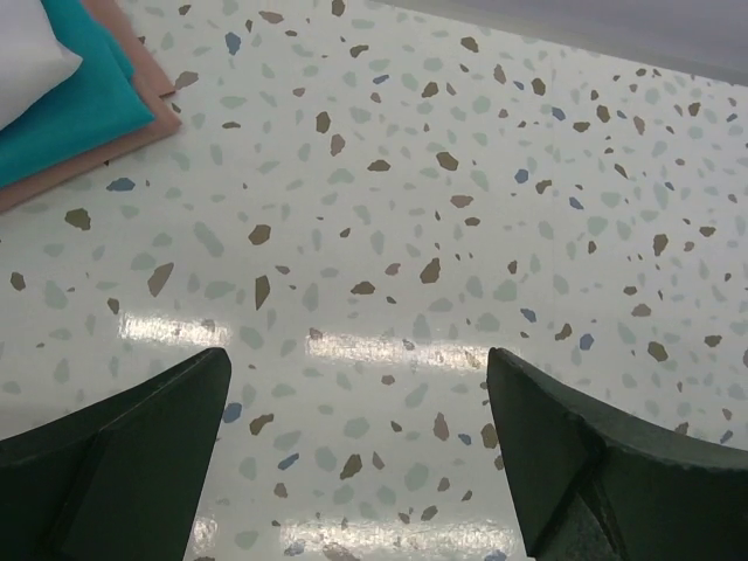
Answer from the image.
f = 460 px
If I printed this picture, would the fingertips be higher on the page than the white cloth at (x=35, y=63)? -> No.
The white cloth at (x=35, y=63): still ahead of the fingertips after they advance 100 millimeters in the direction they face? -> yes
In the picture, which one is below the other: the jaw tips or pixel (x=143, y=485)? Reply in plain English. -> Pixel (x=143, y=485) appears below the jaw tips in the picture.
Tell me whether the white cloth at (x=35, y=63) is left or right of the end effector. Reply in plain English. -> Confirmed: left.
